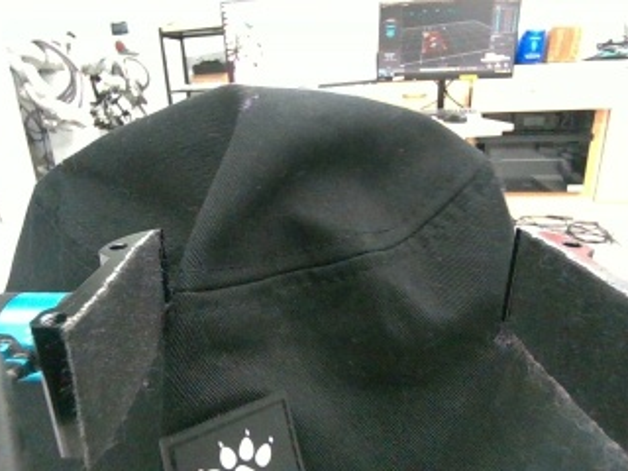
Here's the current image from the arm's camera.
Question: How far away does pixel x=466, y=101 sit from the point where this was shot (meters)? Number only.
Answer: 2.452

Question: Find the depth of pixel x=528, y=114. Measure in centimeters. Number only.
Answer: 251.7

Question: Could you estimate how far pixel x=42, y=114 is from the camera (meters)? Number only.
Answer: 2.637

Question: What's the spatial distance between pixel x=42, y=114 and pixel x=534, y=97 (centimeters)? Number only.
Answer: 295.8

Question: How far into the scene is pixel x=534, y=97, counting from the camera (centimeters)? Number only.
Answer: 237.4

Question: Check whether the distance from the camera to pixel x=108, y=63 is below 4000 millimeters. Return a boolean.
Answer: true

